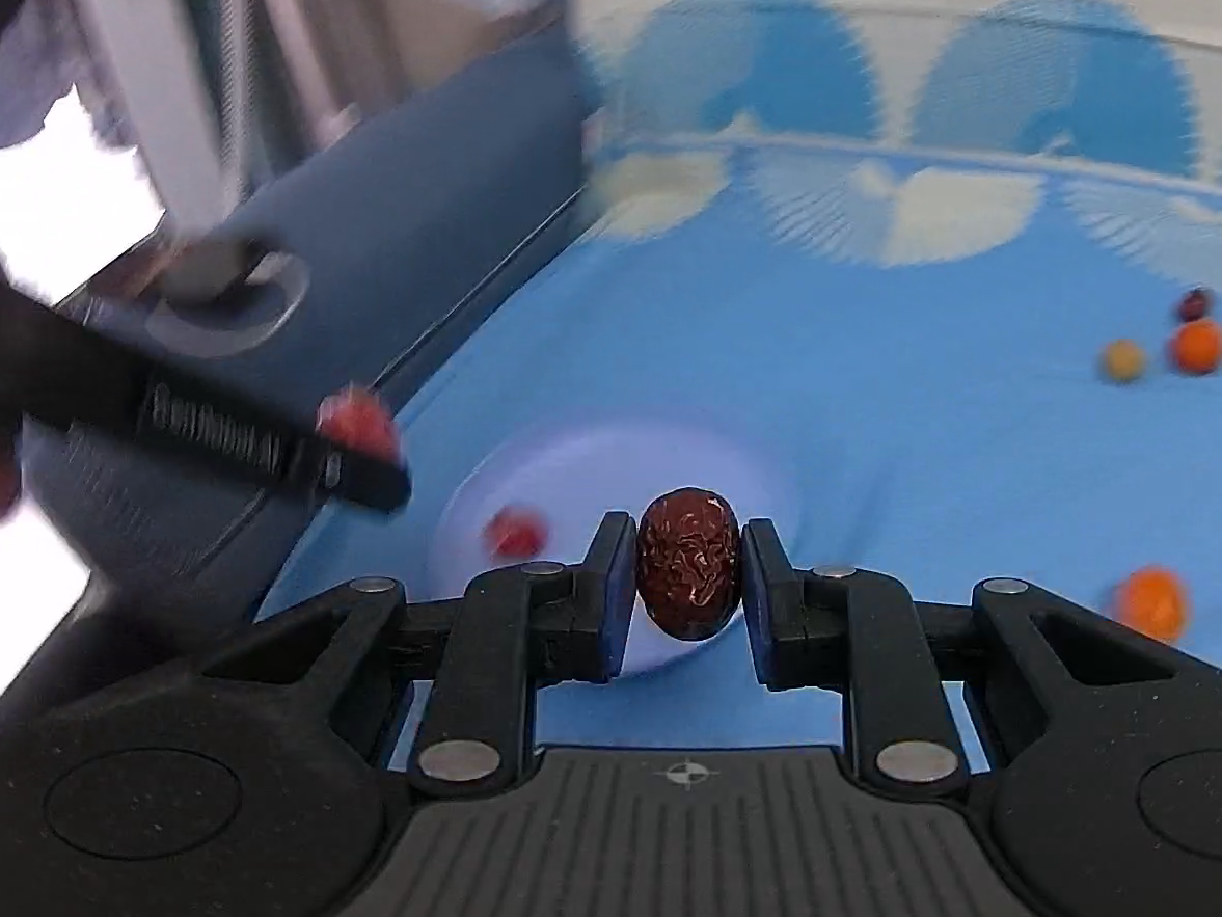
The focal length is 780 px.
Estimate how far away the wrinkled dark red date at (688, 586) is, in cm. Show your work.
Real size ~ 2.7 cm
Opposite edges: (688, 487), (688, 641)
Size in pixels = 641 - 487 = 154 px
Depth = focal length * real size / size in pixels = 780 * 2.7 / 154 = 13.7 cm
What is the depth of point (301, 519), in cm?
43.6
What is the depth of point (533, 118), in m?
0.689
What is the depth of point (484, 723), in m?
0.063
